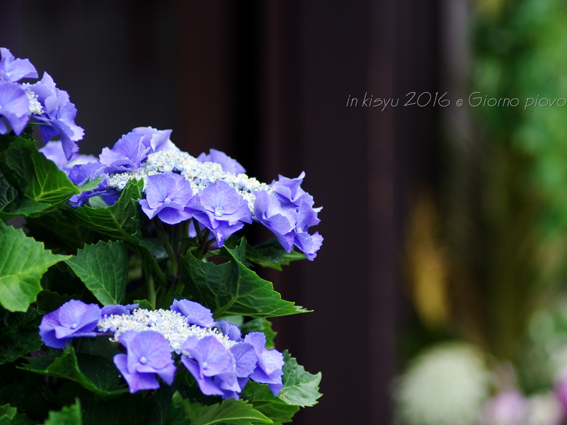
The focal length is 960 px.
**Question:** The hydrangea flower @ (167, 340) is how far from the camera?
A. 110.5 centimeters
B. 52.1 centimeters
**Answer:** B

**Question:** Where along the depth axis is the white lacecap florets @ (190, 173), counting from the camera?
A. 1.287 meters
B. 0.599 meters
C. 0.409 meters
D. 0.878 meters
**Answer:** B

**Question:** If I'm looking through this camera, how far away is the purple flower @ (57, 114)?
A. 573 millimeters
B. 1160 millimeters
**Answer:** A

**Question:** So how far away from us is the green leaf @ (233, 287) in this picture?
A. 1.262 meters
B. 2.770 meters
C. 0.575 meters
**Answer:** C

